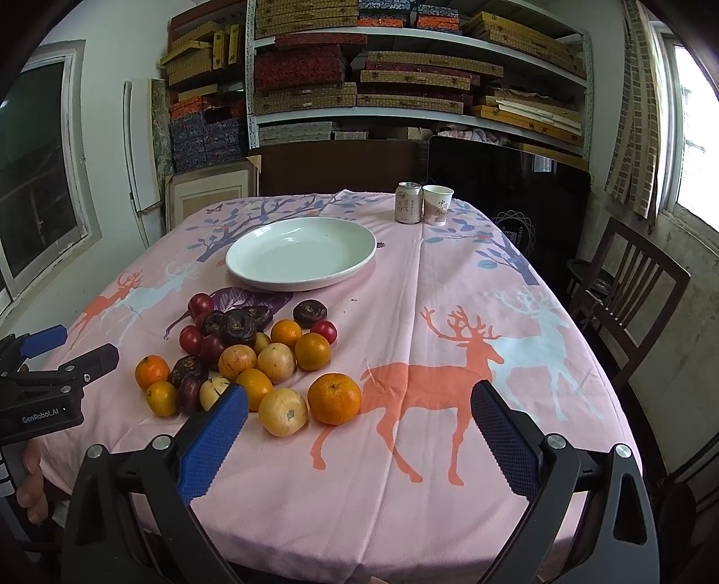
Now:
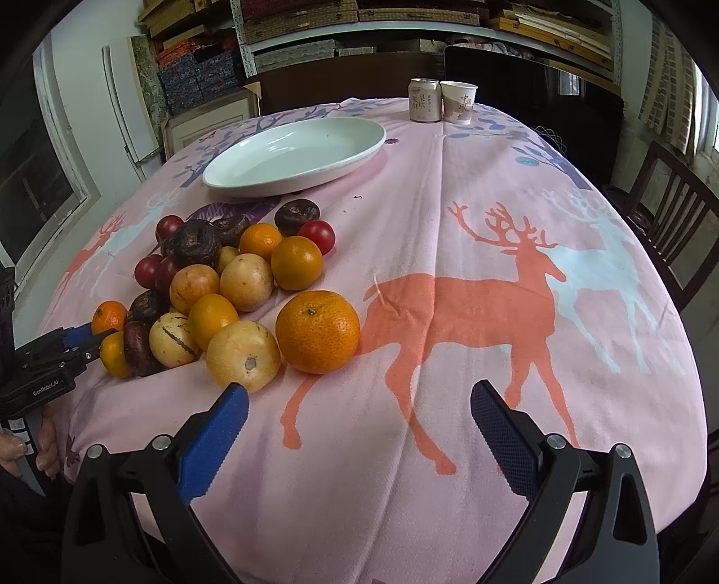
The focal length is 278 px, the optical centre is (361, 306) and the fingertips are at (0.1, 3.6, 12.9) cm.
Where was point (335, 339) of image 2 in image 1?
[348, 403]
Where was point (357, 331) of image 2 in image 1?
[360, 399]
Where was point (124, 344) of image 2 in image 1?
[180, 395]
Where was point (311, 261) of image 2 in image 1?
[323, 351]
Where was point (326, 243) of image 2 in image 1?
[331, 337]
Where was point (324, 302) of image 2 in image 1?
[341, 381]
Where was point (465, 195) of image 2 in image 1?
[434, 301]
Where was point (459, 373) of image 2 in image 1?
[423, 425]
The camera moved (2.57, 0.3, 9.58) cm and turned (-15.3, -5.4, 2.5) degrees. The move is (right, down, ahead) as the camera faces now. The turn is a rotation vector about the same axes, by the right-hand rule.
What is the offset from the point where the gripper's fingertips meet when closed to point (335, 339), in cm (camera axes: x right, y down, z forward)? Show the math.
In image 1: (348, 403)
Lens distortion: small
Corrected for the turn = (348, 403) rotated by (15.3, 5.4, -2.5) degrees = (377, 325)
Parallax in x = 377 - 335 = 42 px
Pixels from centre = 377 - 361 = 16 px
Depth = (focal length * move right - pixels from centre * move ahead) / parallax = (278 * 2.57 - 16 * 9.58) / 42 = (714.46 - 153.28) / 42 = 561.18 / 42 = 13.4 cm
Right of the camera = (x - centre x) * depth / focal length = (335 - 361) * 13.4 / 278 = -1.3 cm
Down from the camera = (y - centre y) * depth / focal length = (339 - 306) * 13.4 / 278 = 1.6 cm
Offset = (right, down, depth) - fingertips = (-1.3, 1.6, 13.4) - (0.1, 3.6, 12.9) = (-1.4, -2.0, 0.5) cm
If I closed now, would that point be between the fingertips? no
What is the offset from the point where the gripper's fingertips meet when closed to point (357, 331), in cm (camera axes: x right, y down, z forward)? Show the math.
In image 1: (360, 399)
Lens distortion: small
Corrected for the turn = (360, 399) rotated by (15.3, 5.4, -2.5) degrees = (388, 321)
Parallax in x = 388 - 357 = 31 px
Pixels from centre = 388 - 361 = 27 px
Depth = (focal length * move right - pixels from centre * move ahead) / parallax = (278 * 2.57 - 27 * 9.58) / 31 = (714.46 - 258.66) / 31 = 455.8 / 31 = 14.7 cm
Right of the camera = (x - centre x) * depth / focal length = (357 - 361) * 14.7 / 278 = -0.2 cm
Down from the camera = (y - centre y) * depth / focal length = (331 - 306) * 14.7 / 278 = 1.3 cm
Offset = (right, down, depth) - fingertips = (-0.2, 1.3, 14.7) - (0.1, 3.6, 12.9) = (-0.3, -2.3, 1.8) cm
If I closed now, would that point be between the fingertips? no
